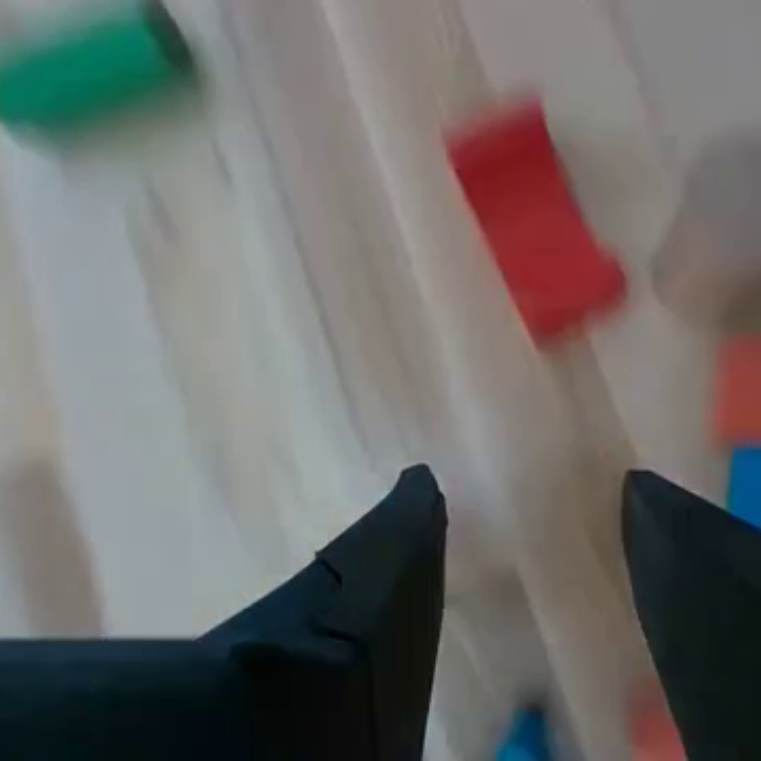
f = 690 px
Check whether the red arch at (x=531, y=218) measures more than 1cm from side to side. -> Yes
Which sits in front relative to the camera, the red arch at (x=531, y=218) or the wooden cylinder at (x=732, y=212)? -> The wooden cylinder
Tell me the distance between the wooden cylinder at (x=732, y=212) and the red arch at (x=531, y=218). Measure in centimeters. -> Approx. 7.0cm
